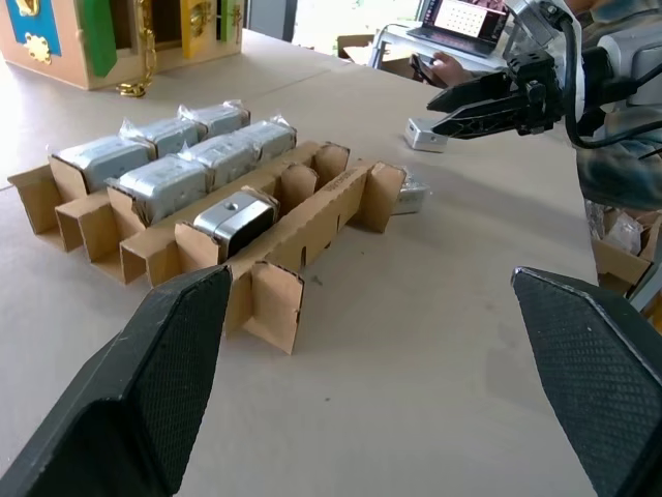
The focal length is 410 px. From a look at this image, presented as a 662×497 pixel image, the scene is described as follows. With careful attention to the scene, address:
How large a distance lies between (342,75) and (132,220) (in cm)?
54.4

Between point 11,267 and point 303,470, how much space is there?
0.579 ft

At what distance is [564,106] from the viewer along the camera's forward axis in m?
0.32

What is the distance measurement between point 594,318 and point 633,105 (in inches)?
14.01

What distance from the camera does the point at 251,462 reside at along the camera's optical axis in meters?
0.15

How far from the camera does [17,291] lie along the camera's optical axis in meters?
0.19

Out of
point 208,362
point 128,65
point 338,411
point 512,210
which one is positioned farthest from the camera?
point 128,65

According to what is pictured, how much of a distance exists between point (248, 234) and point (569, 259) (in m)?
0.26

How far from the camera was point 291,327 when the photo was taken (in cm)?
18.9

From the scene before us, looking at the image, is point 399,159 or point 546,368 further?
point 399,159

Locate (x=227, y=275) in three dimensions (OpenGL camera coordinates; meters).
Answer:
(-0.026, -0.006, -0.101)

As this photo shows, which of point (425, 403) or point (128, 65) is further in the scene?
point (128, 65)

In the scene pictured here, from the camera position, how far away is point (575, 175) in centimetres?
48.9

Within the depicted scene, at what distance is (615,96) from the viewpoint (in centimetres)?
33.2

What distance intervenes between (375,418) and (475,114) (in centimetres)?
27.4

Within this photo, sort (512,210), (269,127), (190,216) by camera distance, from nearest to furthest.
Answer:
(190,216) < (269,127) < (512,210)

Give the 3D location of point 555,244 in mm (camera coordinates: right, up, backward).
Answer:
(185, 6, -341)

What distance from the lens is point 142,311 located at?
73 millimetres

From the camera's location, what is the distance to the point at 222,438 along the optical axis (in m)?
0.16

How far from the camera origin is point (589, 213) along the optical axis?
405mm

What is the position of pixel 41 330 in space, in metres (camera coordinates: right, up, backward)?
(-0.130, -0.035, -0.179)

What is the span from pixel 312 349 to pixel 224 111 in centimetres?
18.9
